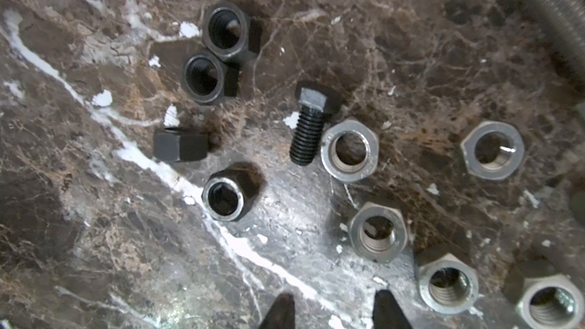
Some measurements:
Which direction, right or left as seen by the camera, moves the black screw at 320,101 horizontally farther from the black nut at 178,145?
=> Right.
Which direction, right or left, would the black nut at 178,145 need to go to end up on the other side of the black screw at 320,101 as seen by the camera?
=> Right.
